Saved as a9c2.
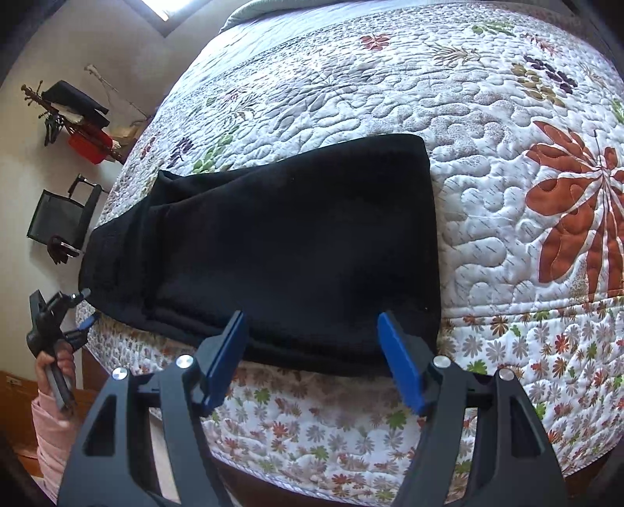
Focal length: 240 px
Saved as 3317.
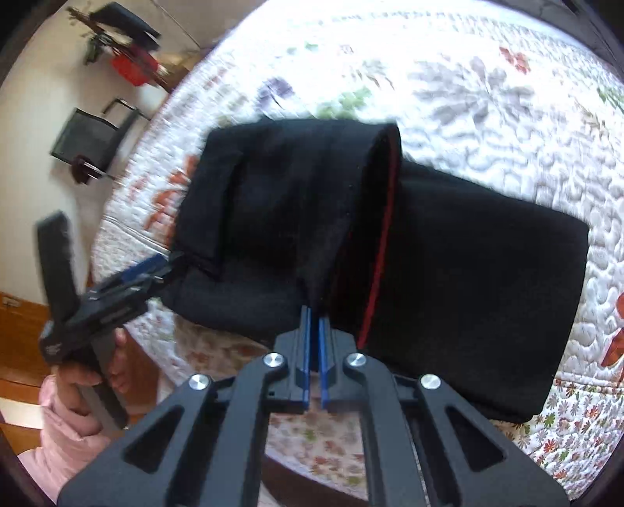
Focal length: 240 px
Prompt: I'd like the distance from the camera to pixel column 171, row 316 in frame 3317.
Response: Close to 247 millimetres.

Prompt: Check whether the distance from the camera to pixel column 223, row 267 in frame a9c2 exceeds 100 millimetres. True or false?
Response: True

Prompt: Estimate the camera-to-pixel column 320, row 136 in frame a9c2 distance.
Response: Pixel column 320, row 136 in frame a9c2 sits about 208 millimetres away.

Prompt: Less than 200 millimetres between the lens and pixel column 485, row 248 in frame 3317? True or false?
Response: True

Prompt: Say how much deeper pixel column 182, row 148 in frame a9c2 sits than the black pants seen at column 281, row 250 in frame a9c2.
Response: Just about 188 millimetres.

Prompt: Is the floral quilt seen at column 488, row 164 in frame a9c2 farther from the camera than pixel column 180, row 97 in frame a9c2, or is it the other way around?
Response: The more distant is pixel column 180, row 97 in frame a9c2.

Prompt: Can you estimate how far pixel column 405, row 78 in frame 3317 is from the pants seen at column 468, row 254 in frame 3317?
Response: Straight line: 218 millimetres.

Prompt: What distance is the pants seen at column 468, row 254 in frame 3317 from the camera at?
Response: About 127 millimetres.

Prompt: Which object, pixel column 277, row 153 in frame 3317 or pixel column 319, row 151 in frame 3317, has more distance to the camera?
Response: Pixel column 277, row 153 in frame 3317 is the farther one.

